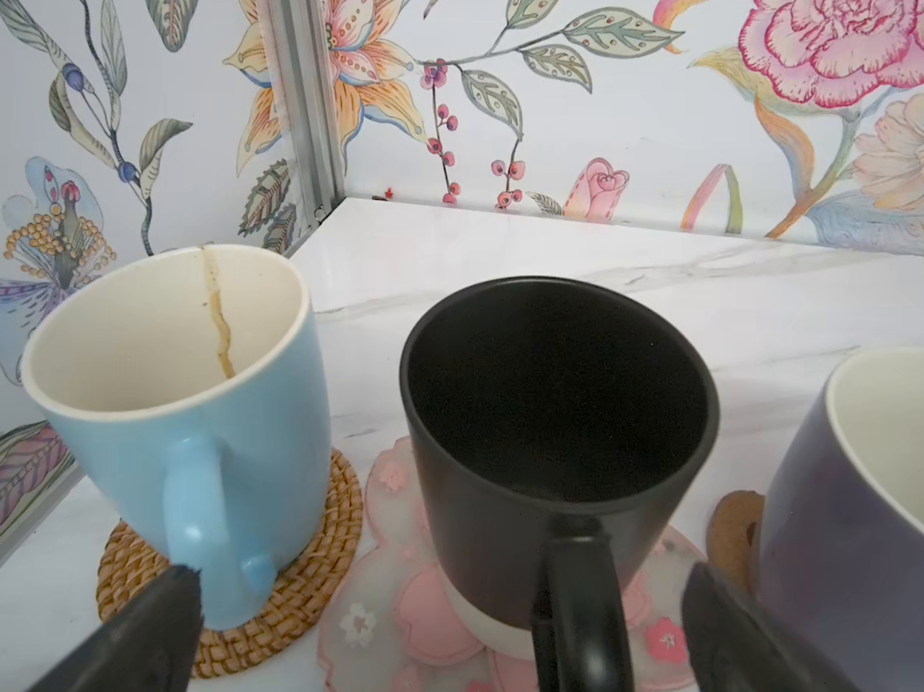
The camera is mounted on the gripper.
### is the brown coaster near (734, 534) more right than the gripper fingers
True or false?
True

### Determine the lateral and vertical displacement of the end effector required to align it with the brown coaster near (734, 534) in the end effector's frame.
It's 0.126 metres to the right and 0.085 metres down.

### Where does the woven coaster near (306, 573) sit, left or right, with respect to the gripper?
Looks like left.

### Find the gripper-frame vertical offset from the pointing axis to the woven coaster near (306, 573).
The gripper's vertical error to the woven coaster near (306, 573), expressed in its own frame, is 0.089 metres down.

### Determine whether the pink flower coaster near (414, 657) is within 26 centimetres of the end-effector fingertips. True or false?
True

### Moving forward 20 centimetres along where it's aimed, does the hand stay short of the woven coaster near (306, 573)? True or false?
False

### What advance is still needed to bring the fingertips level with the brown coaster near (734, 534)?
About 0.086 metres.

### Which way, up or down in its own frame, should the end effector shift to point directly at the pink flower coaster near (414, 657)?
You'd move down.

